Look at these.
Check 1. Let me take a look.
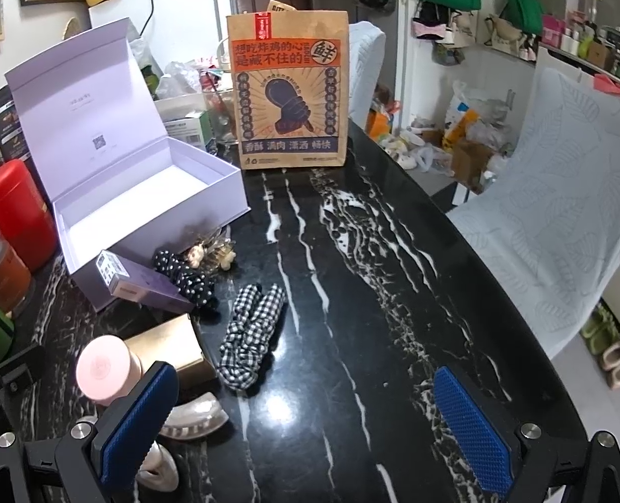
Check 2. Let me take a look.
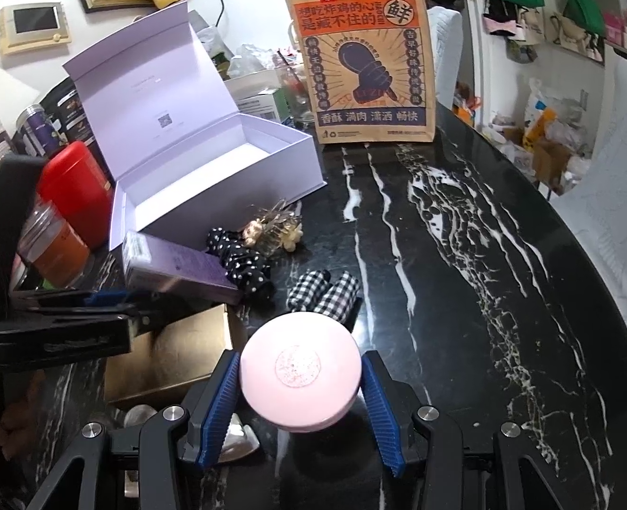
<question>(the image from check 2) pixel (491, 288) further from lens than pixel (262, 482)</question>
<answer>yes</answer>
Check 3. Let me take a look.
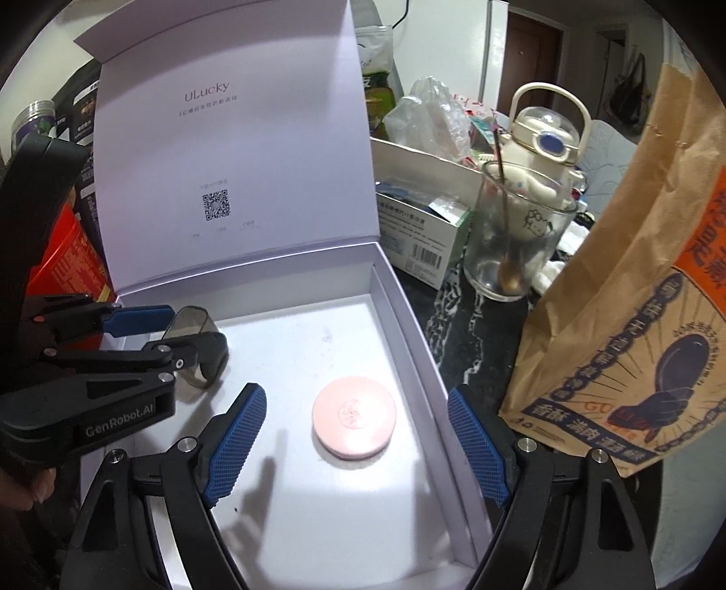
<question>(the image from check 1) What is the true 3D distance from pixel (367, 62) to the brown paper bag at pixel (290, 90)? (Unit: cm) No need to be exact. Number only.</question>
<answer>32</answer>
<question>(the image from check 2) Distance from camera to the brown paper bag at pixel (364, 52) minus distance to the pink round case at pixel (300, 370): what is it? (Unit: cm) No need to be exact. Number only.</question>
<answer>17</answer>
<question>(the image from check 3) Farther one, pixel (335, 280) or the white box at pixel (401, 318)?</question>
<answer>pixel (335, 280)</answer>
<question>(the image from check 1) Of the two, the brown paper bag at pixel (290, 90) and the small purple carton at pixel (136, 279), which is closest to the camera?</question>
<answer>small purple carton</answer>
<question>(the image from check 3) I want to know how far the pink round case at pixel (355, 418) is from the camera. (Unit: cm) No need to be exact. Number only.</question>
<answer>15</answer>
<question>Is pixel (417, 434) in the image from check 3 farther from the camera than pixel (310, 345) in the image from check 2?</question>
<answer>yes</answer>
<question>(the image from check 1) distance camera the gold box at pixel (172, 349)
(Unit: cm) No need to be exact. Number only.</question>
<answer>20</answer>
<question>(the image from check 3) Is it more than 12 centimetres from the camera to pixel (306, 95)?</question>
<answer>yes</answer>
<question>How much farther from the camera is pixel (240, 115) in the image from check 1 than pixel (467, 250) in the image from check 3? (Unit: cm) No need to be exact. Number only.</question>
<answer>15</answer>
